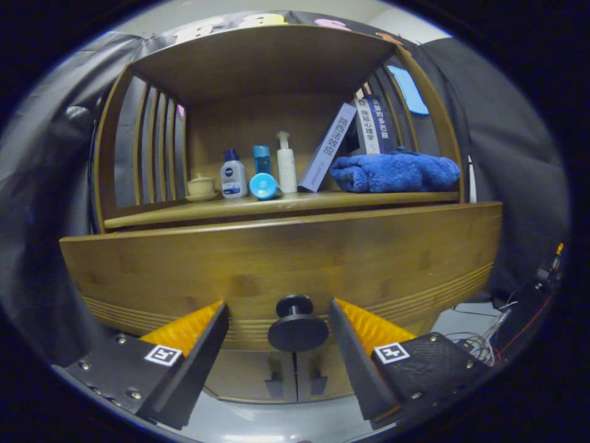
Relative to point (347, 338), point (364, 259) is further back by 56 mm.
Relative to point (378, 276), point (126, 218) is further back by 52 mm.
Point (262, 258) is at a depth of 142 mm.
